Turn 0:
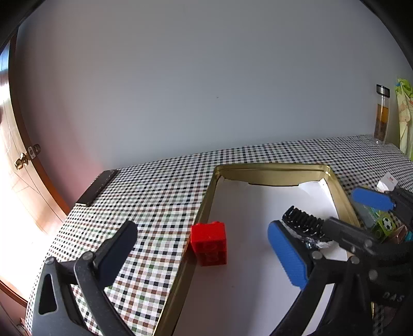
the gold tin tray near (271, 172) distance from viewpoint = 9.2 in
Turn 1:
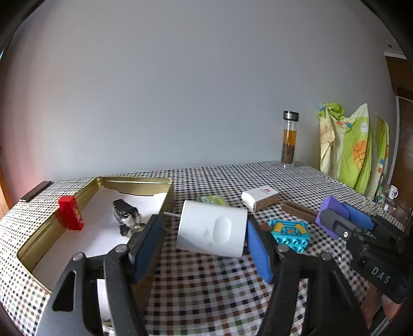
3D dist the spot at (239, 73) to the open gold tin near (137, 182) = 18.5 in
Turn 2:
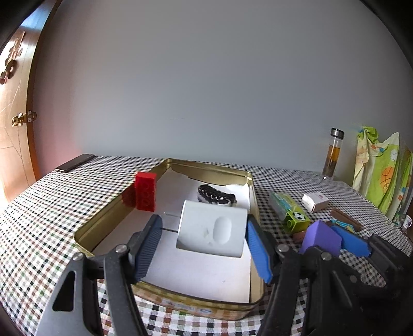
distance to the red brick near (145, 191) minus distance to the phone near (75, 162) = -6.6 in
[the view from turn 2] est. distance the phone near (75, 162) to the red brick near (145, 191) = 14.9 in
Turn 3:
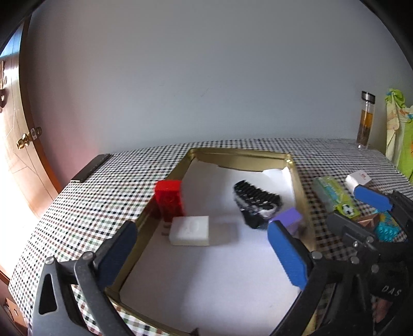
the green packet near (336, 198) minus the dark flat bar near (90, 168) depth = -8.7 in
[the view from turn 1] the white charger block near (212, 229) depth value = 3.9 in
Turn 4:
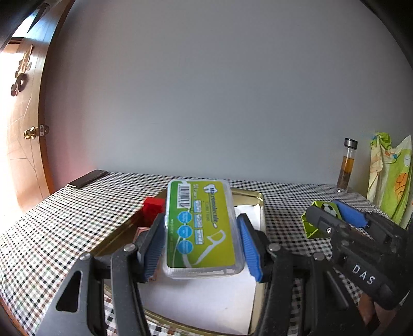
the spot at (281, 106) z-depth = 17.1 in
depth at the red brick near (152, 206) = 8.7 in
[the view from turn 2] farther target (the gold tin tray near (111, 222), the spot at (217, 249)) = The gold tin tray near (111, 222)
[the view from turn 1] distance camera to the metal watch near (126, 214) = 7.8 in
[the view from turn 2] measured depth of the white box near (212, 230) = 3.9 in
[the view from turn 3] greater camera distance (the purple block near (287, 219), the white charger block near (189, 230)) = The white charger block
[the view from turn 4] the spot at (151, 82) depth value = 17.5 in
